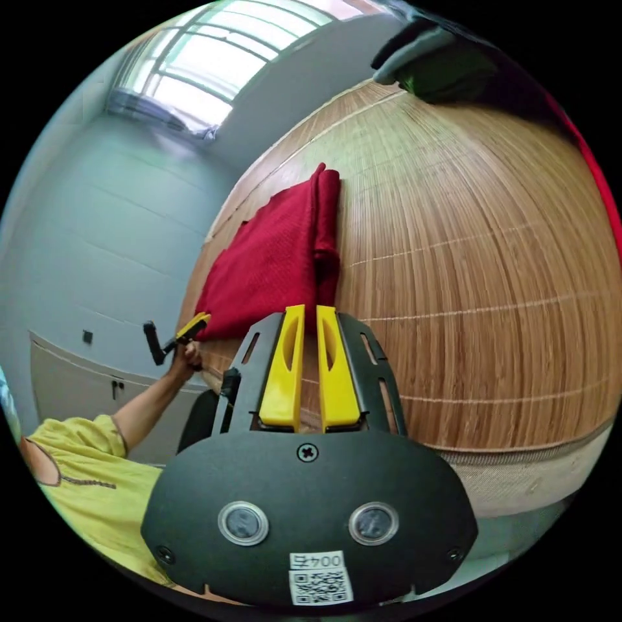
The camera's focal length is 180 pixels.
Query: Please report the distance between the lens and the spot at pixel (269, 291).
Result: Depth: 11.2 inches.
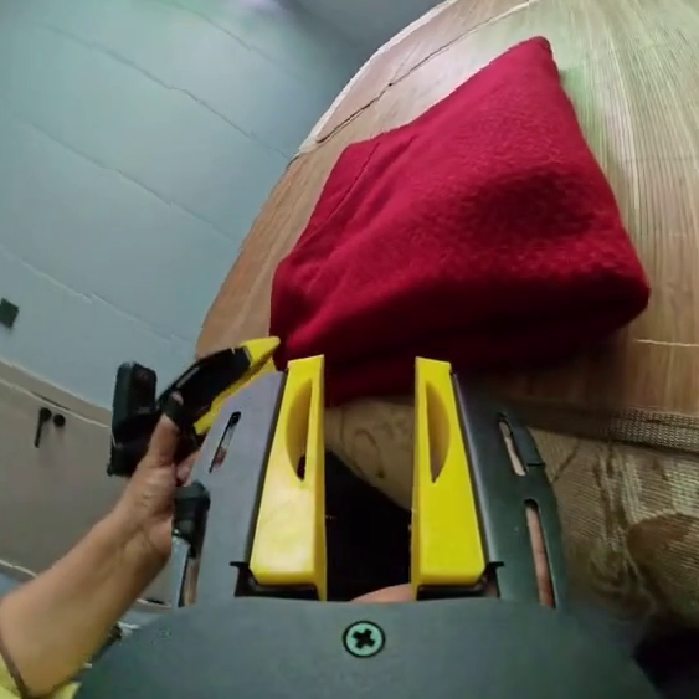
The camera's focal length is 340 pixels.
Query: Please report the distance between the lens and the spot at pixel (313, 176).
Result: Depth: 37.9 inches.
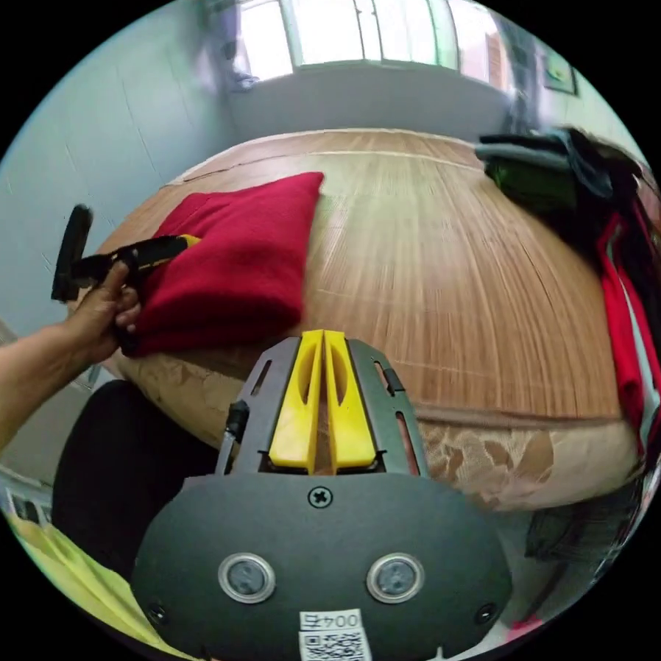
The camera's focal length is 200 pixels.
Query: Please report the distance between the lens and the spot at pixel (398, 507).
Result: Depth: 1.6 inches.
